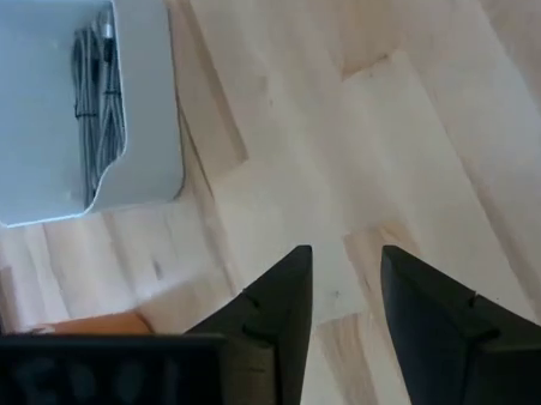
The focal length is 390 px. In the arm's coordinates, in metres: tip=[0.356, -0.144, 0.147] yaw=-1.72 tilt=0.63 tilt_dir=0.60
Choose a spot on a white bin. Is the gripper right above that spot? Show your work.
White bin: at (29, 20)
Where the gripper would land: (428, 244)
Error right in the image ≈ -0.318 m
Error up in the image ≈ 0.192 m
Image right, in the arm's axes = (cos(yaw), sin(yaw)) = (cos(-1.72), sin(-1.72)) = (-0.149, -0.989)
Image up, in the arm's axes = (-sin(yaw), cos(yaw)) = (0.989, -0.149)
Move = error right × image right + error up × image up = -0.318 × (-0.149, -0.989) + 0.192 × (0.989, -0.149) = (0.237, 0.286) m
Target = tip + move = (0.356, -0.144) + (0.237, 0.286) = (0.593, 0.142) m
Length of the move = √(0.237² + 0.286²) = 0.371 m
Lined up (within 0.02 m)? 0.371 ≥ 0.02, so no
